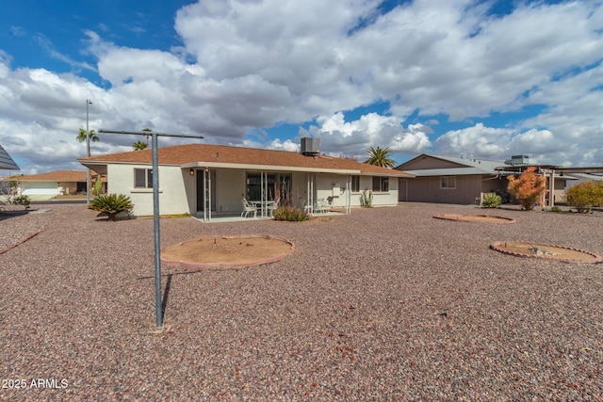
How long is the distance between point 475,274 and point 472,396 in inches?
144

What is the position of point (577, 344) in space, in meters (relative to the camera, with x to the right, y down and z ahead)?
(2.88, 1.50, 3.11)

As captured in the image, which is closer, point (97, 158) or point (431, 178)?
point (97, 158)

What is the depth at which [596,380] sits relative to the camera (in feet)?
8.28

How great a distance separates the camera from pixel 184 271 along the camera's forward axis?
5.59 metres

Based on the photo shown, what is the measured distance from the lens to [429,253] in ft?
23.1

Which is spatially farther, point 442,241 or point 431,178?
point 431,178

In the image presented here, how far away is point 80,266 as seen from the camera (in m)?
5.92

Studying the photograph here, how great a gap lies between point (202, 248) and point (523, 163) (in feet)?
93.1

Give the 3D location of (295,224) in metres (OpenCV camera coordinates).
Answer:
(-0.25, 0.95, 11.95)

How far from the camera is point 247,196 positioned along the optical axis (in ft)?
52.9

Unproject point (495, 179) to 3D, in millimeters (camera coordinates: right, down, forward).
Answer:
(16205, -1814, 24875)

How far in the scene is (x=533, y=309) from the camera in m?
3.98

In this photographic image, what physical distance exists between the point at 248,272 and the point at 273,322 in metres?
2.10

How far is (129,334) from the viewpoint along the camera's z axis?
10.9ft

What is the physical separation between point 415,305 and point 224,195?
12.8 m

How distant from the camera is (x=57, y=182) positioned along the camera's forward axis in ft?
147

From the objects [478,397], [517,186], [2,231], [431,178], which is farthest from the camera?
[431,178]

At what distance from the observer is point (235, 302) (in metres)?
4.19

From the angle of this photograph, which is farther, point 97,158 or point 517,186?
point 517,186

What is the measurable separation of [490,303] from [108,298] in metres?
5.43

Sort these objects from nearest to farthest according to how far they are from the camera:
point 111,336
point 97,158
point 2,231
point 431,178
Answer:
point 111,336 < point 2,231 < point 97,158 < point 431,178

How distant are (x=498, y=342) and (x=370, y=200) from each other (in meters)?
18.4
